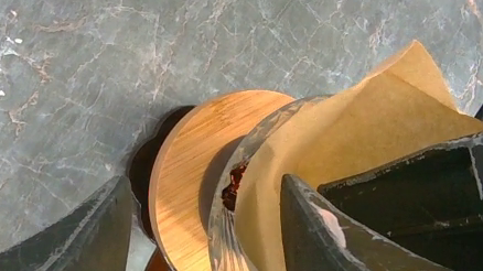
For alignment with the brown paper coffee filter, the direction of travel is right.
From the lens, the brown paper coffee filter is about 16.2 centimeters away.
